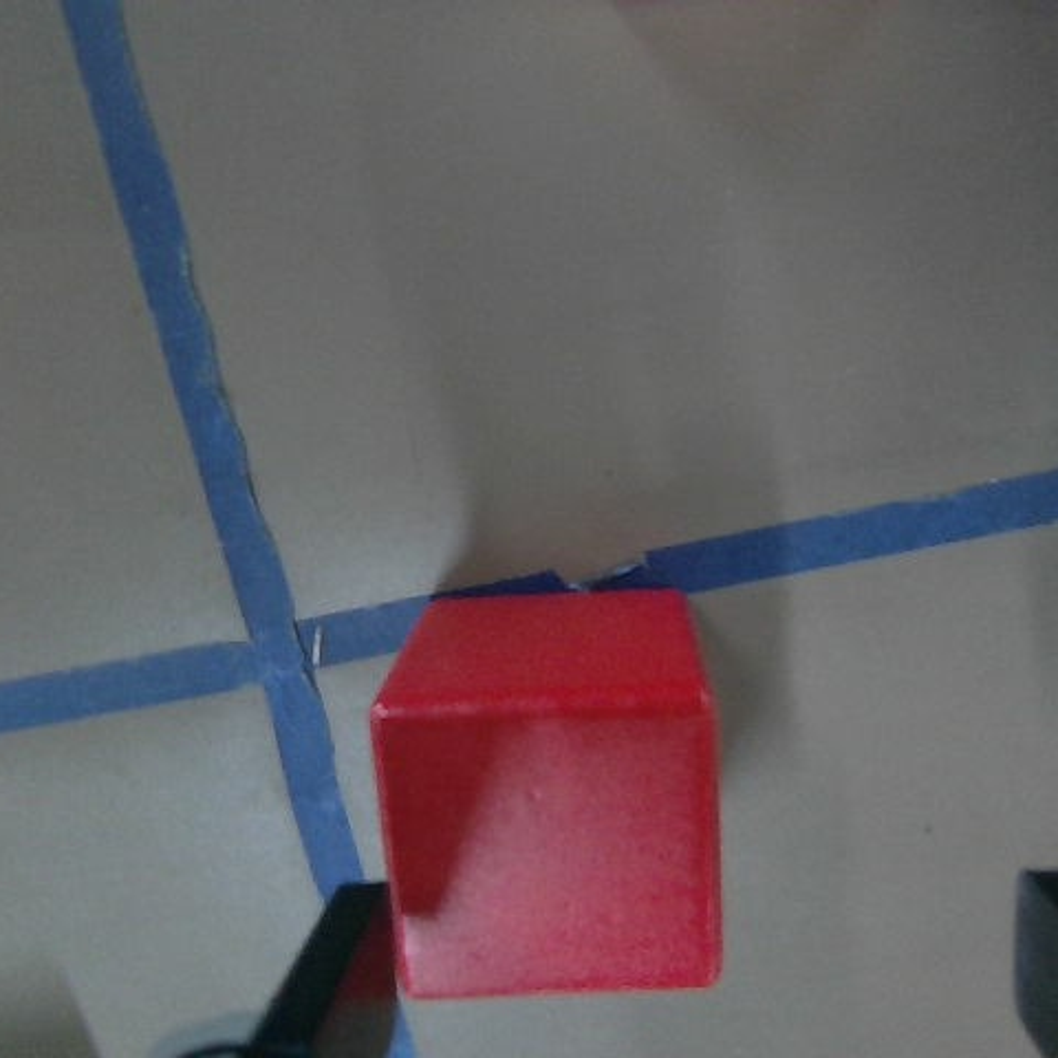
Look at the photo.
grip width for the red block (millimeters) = 49
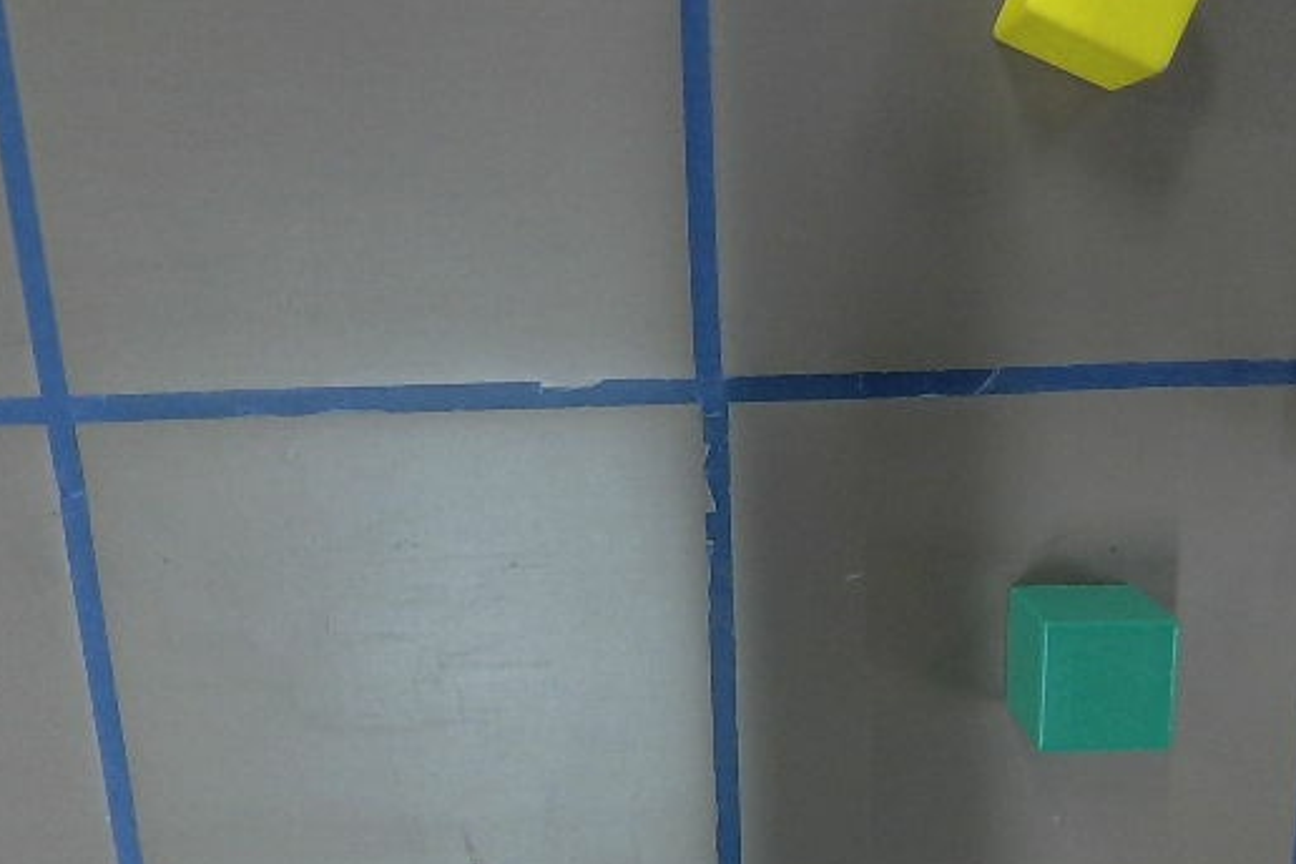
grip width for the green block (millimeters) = 65
